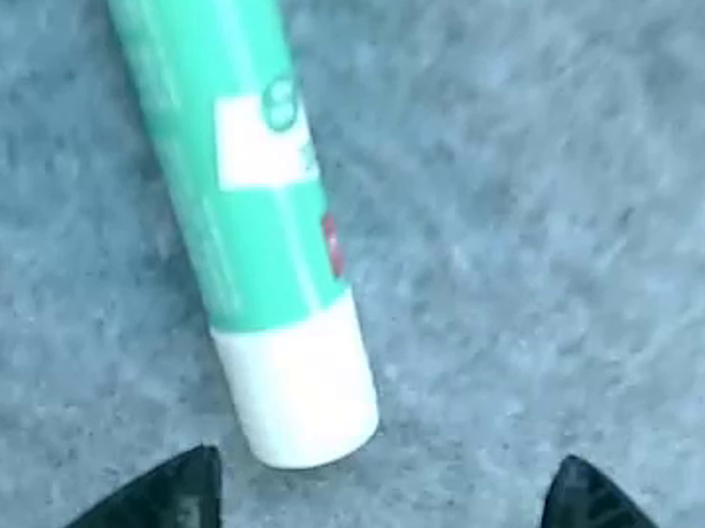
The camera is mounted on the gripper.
Work out how far the glue stick located at (217, 132) is from the camera's viewpoint.
I'd estimate 10.7cm.

In this picture, how far from the camera is the surface at (323, 515)?
14.5cm or so.

How far back from the lens is the surface at (453, 203)?
Approximately 12.7cm.

Along the viewing direction, how far away is the surface at (369, 306)?
Depth: 13.2cm.

